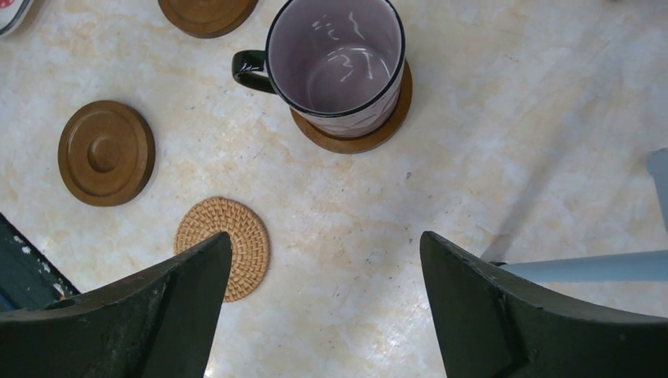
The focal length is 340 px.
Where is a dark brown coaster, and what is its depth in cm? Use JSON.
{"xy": [107, 145], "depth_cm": 34.8}
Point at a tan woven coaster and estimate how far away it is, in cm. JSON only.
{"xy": [219, 216], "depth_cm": 32.4}
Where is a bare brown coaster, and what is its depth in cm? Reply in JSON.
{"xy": [337, 145], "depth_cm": 29.9}
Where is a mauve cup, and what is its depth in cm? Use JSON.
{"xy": [332, 55], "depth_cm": 29.2}
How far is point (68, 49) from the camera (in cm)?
36.8
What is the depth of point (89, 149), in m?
0.351
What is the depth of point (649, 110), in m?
0.262
